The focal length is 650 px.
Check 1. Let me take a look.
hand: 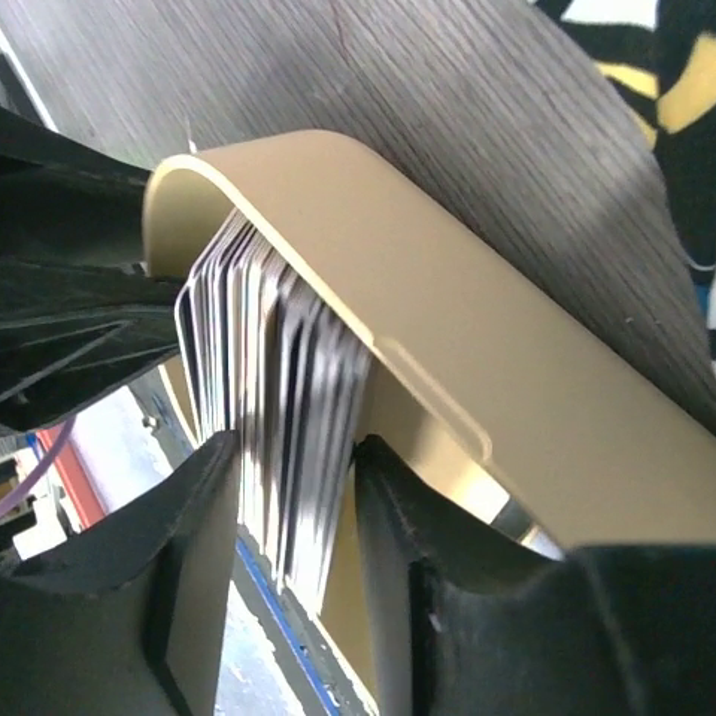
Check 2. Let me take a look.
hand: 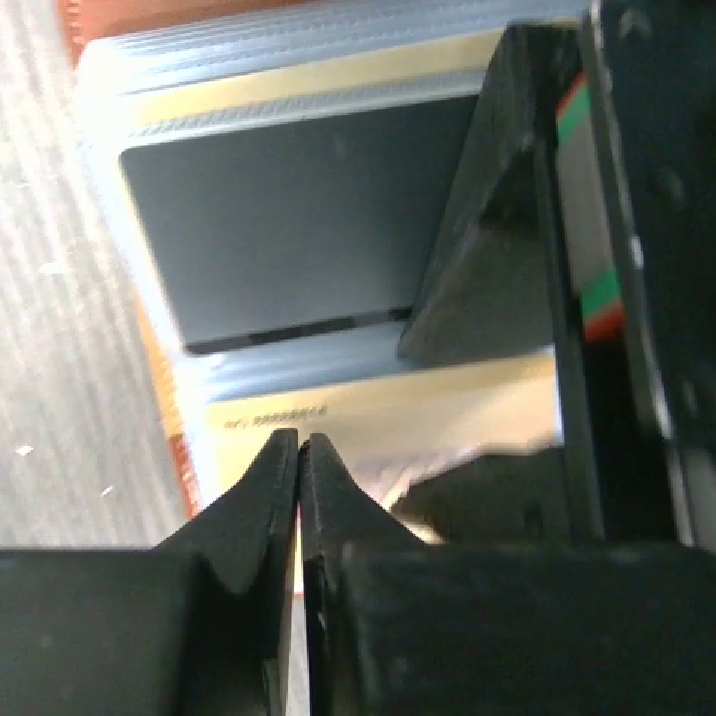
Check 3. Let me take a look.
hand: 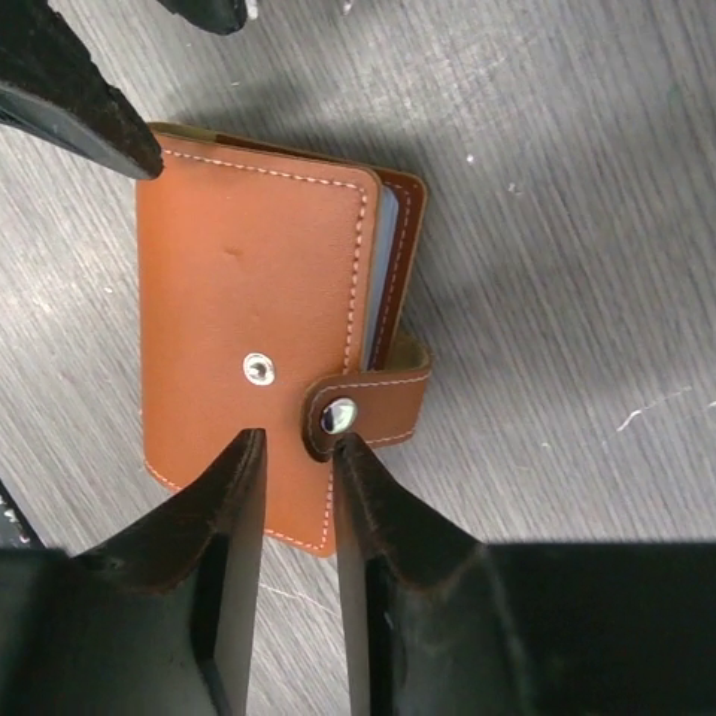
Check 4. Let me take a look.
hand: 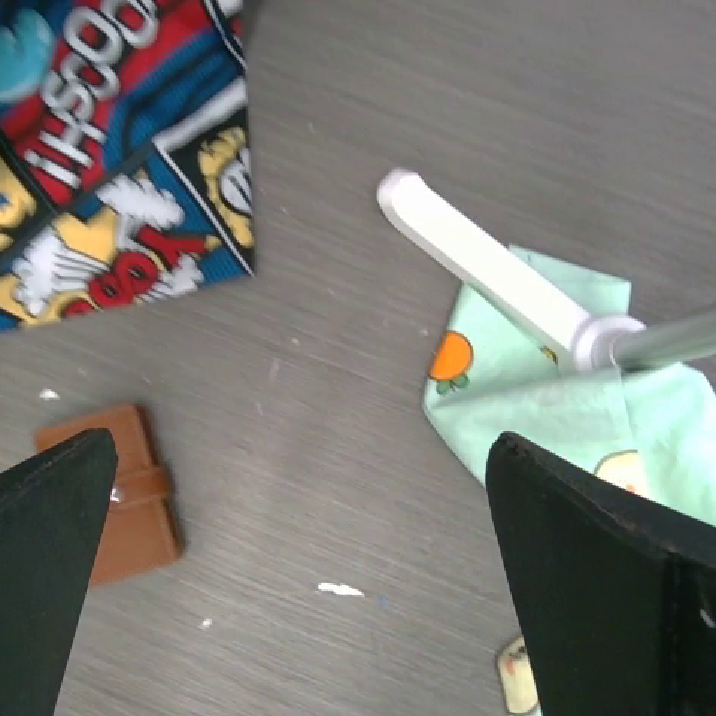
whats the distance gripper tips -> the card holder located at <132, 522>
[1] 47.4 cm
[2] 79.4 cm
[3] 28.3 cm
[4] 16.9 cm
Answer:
[3] 28.3 cm
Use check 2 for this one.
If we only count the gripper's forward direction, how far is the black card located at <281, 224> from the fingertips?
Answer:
1.9 cm
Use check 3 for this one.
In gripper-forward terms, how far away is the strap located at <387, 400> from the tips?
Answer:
1.2 cm
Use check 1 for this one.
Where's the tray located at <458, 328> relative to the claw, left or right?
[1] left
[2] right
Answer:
[2] right
